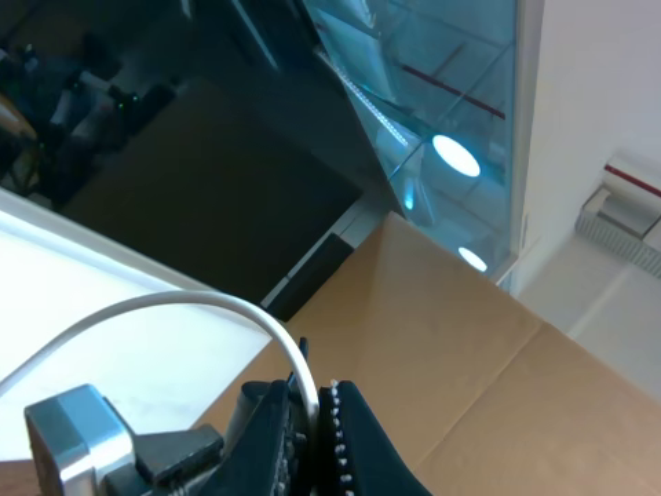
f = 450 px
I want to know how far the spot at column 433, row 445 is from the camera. Looks like 0.871 meters.
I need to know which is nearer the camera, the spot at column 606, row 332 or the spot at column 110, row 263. The spot at column 110, row 263 is in front.
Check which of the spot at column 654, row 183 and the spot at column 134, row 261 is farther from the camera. That's the spot at column 654, row 183.
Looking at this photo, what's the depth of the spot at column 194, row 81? Looks like 0.670 meters.
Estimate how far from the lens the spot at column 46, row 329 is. It's about 0.587 meters away.
